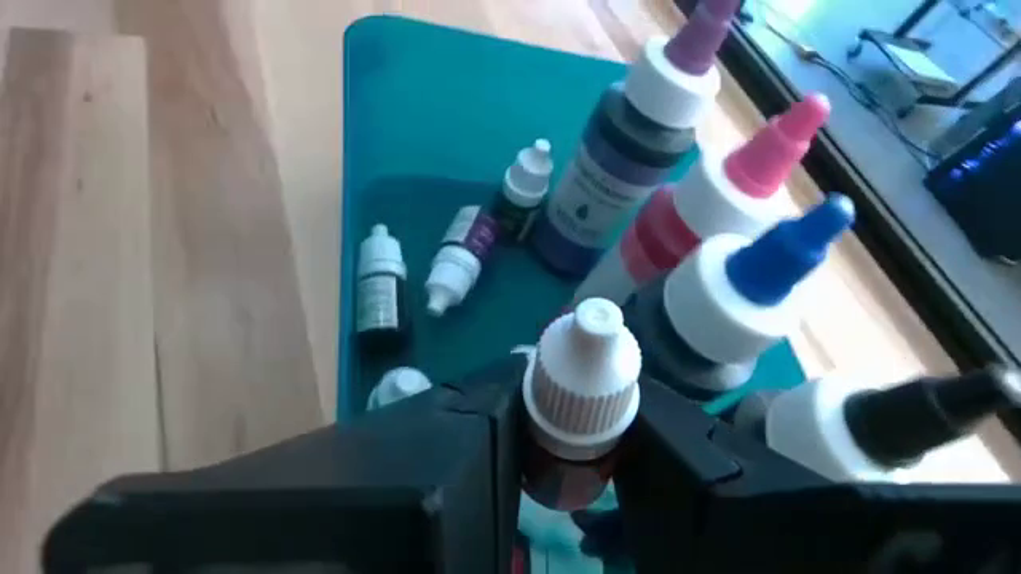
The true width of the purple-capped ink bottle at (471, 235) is 1.6 cm.
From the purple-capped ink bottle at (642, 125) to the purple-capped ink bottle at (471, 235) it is 7.3 cm.
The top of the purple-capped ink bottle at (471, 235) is 2.0 cm above the tabletop.
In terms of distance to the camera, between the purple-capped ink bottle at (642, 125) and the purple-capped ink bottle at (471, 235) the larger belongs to the purple-capped ink bottle at (471, 235).
